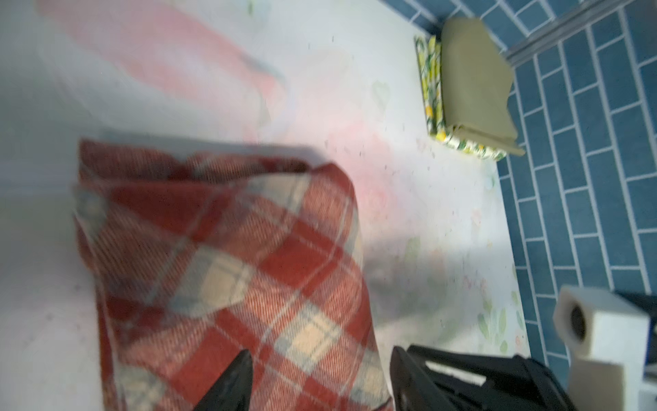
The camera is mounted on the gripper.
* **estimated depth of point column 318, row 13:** 30 centimetres
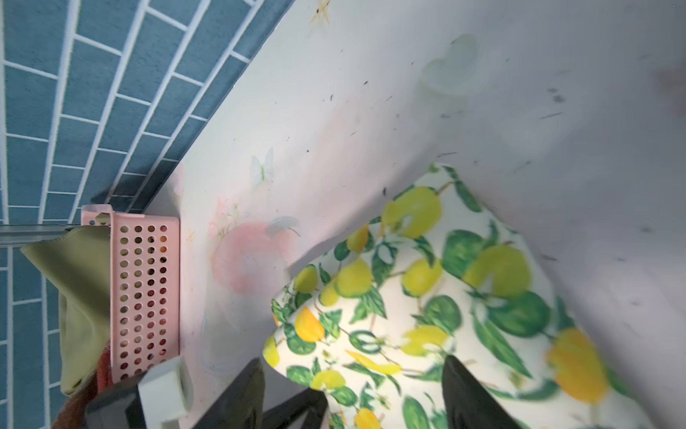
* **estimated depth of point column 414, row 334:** 13 centimetres
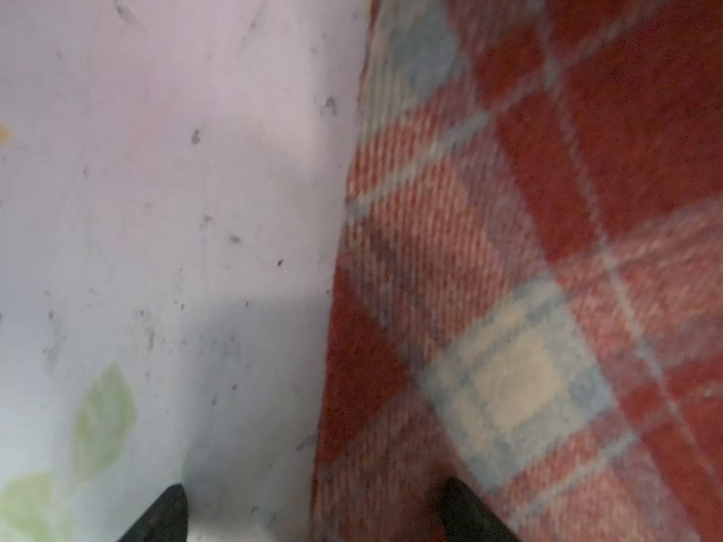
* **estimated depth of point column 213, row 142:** 9 centimetres
